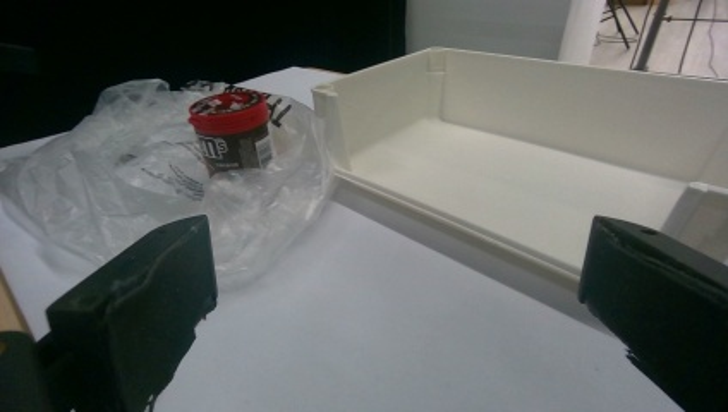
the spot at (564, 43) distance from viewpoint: 137.9 centimeters
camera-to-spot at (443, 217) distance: 25.0 centimeters
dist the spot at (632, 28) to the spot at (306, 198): 339.0 centimeters
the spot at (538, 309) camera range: 21.9 centimeters
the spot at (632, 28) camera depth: 268.7 centimeters
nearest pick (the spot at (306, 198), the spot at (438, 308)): The spot at (438, 308)
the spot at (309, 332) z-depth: 20.9 centimeters
